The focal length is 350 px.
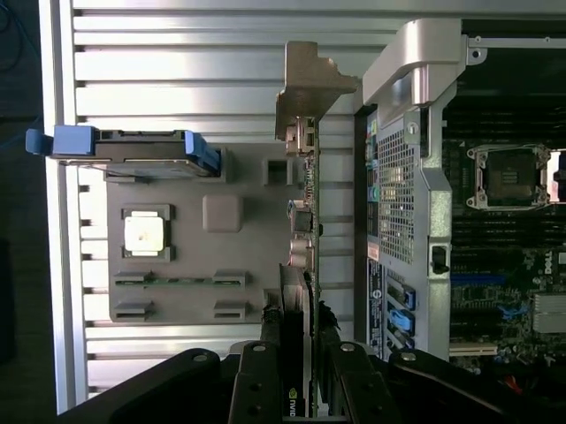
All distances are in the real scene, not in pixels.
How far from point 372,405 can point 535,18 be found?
506 millimetres

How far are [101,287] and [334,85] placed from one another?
1.304 ft

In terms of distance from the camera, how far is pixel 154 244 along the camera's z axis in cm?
38.5

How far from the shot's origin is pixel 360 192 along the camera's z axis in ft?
1.294

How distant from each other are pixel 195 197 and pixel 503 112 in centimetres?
36.4

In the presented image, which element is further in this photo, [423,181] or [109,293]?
[109,293]

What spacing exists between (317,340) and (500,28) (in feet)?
0.828

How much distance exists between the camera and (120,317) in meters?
0.382

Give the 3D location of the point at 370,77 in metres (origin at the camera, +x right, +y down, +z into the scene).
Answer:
(0.083, -0.132, 0.328)

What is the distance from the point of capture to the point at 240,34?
39.9 cm

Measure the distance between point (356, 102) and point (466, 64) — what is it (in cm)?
15.1

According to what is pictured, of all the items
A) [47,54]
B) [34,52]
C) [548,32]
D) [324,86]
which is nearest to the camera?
[324,86]

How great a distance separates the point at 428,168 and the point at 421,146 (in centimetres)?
1.7

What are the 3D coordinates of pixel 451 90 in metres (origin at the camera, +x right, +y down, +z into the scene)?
(0.125, -0.093, 0.255)

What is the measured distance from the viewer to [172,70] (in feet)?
1.313

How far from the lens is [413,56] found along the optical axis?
0.797 ft

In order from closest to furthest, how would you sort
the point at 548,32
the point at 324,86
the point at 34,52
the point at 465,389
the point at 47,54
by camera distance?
the point at 465,389 < the point at 324,86 < the point at 548,32 < the point at 47,54 < the point at 34,52

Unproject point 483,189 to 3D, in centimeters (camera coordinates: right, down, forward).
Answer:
(23.0, -3.0, 39.6)

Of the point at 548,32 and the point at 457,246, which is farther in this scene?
the point at 457,246

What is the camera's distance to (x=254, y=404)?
0.076 m

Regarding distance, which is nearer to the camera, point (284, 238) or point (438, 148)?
point (438, 148)

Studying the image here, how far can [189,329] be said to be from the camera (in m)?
0.414

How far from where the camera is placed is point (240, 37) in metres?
0.399
